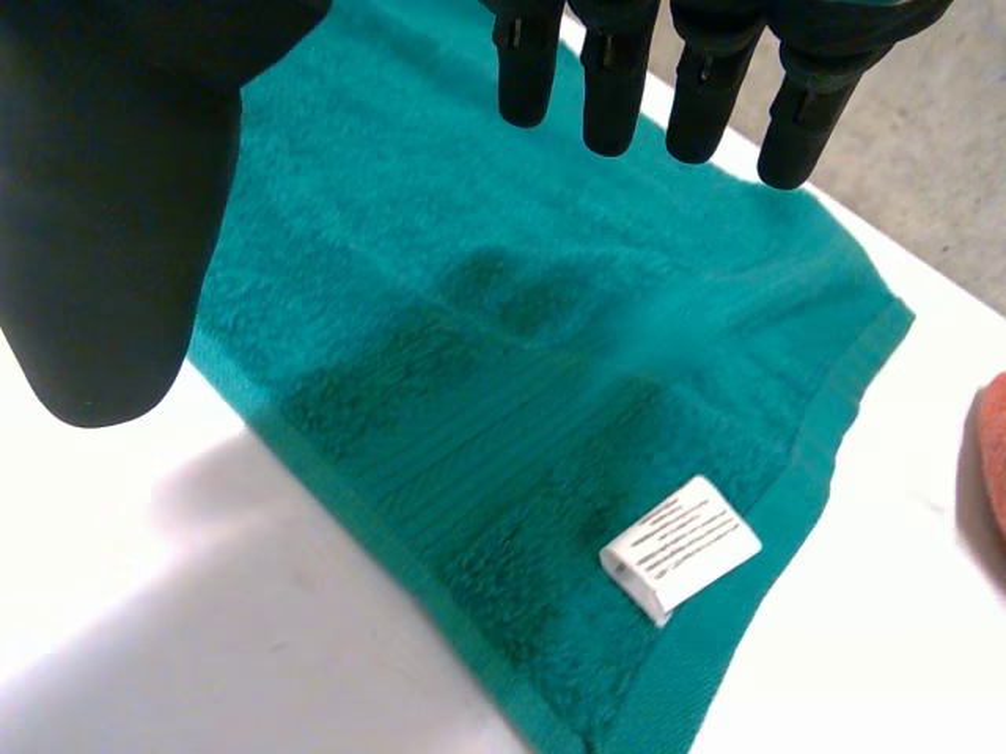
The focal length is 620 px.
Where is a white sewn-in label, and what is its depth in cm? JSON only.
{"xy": [679, 545], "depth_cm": 16.3}
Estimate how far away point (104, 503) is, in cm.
13.0
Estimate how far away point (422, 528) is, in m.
0.152
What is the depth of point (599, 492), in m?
0.180
